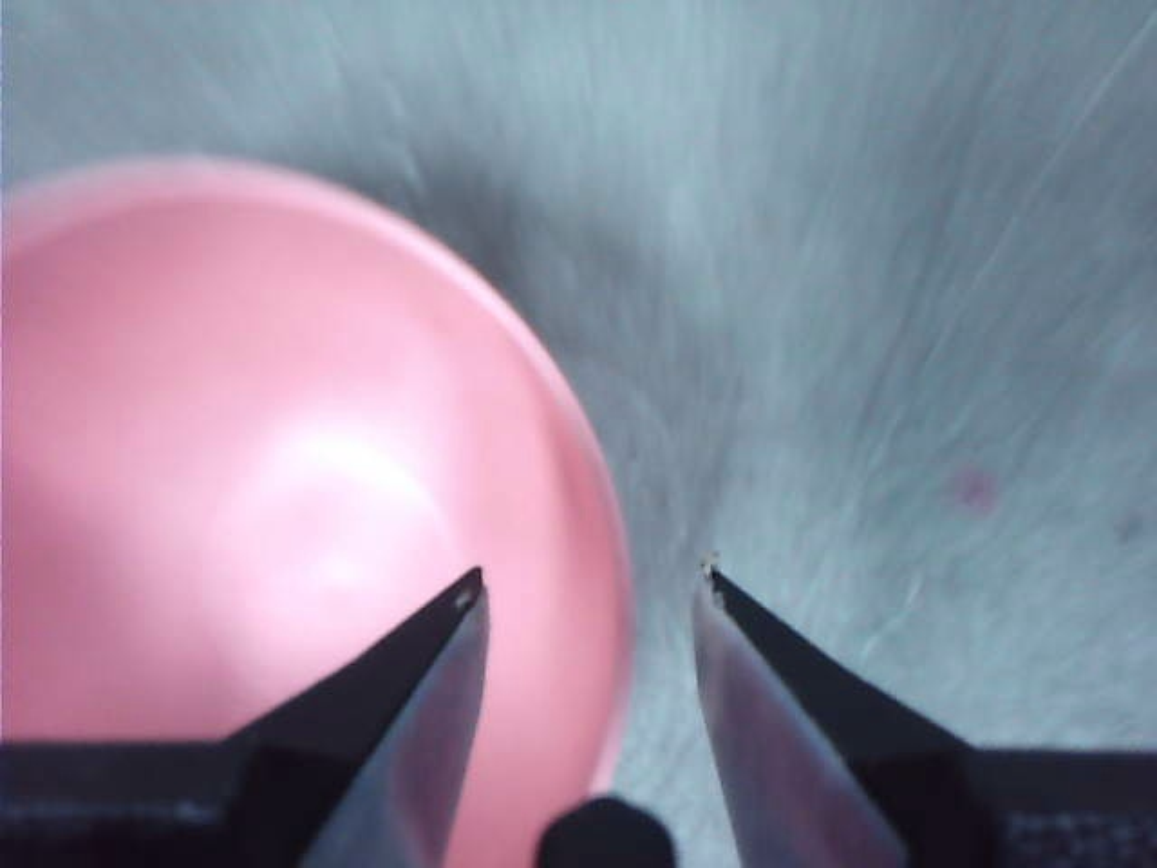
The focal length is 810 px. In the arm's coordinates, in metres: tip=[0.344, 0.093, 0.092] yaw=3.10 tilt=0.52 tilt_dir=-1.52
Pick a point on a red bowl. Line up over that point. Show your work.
Red bowl: at (279, 416)
Spot straight below the gripper: (606, 612)
Offset right in the image ≈ -0.081 m
Offset up in the image ≈ 0.043 m
Image right, in the arm's axes = (cos(yaw), sin(yaw)) = (cos(3.10), sin(3.10)) = (-0.999, 0.042)
Image up, in the arm's axes = (-sin(yaw), cos(yaw)) = (-0.042, -0.999)
Move = offset right × image right + offset up × image up = -0.081 × (-0.999, 0.042) + 0.043 × (-0.042, -0.999) = (0.079, -0.046) m
Target = tip + move = (0.344, 0.093) + (0.079, -0.046) = (0.423, 0.047) m
Length of the move = √(0.079² + (-0.046)²) = 0.091 m
Already lined up (within 0.02 m)? 0.091 ≥ 0.02, so no
